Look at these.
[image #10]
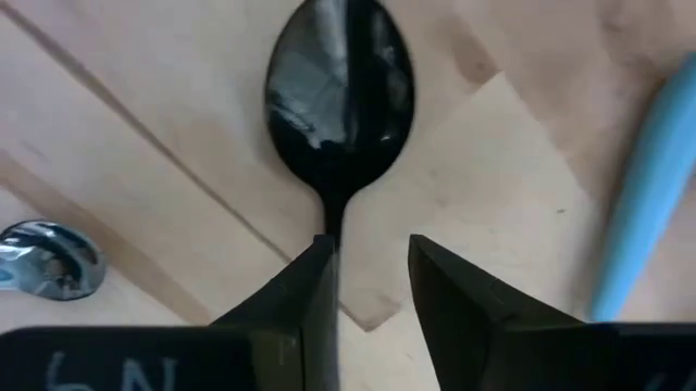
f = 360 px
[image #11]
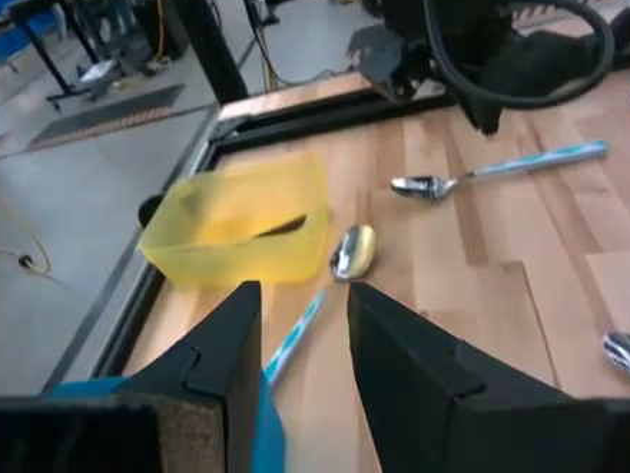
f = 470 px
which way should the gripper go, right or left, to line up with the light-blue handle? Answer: right
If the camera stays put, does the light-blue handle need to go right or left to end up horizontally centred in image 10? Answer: left
